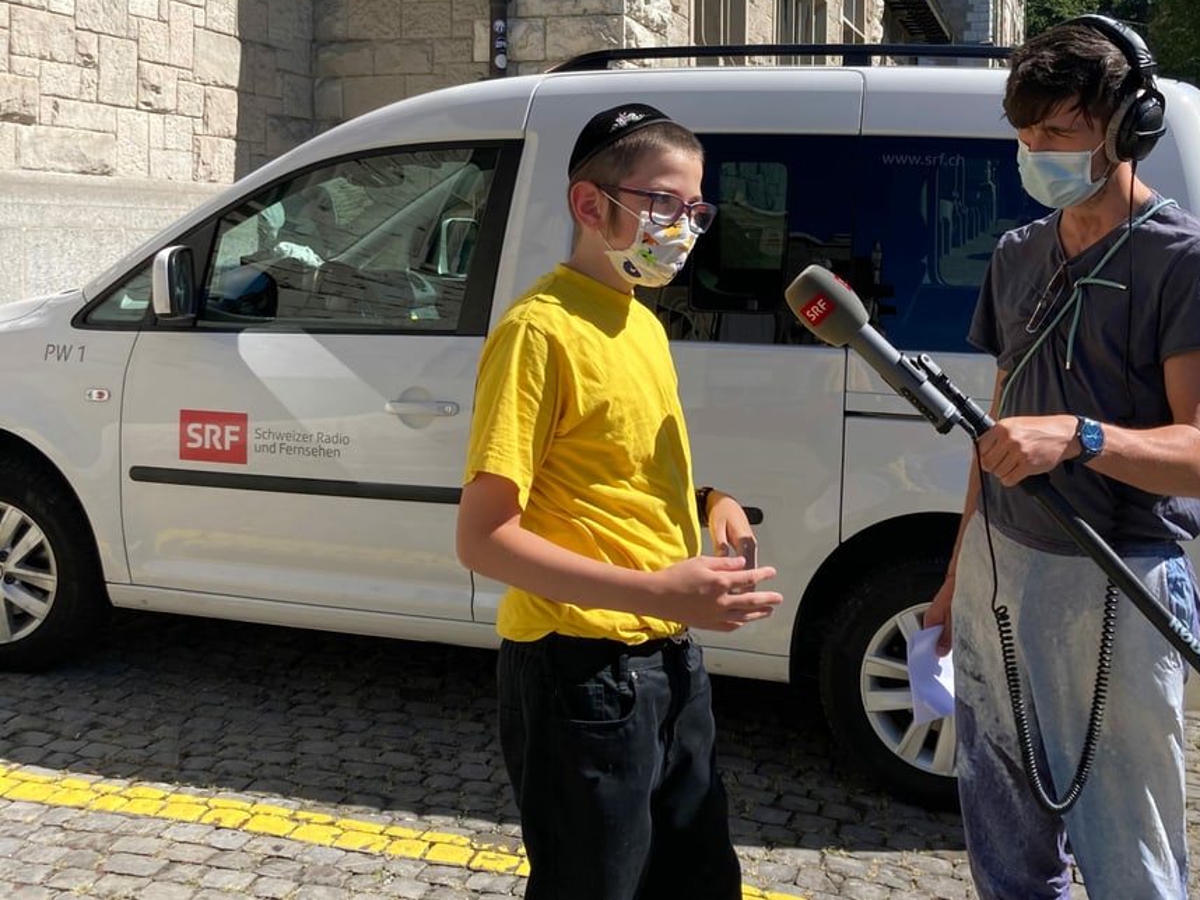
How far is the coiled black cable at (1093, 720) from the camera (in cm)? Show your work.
Edges: (1006, 607), (1040, 808)
True span ≈ 33.5 cm
Span in the image = √((1040 − 1006)² + (808 − 607)²) = 204 px
Focal length ≈ 1400 px
Depth = focal length × true span / span in the image = 1400 × 33.5 / 204 = 229.9 cm
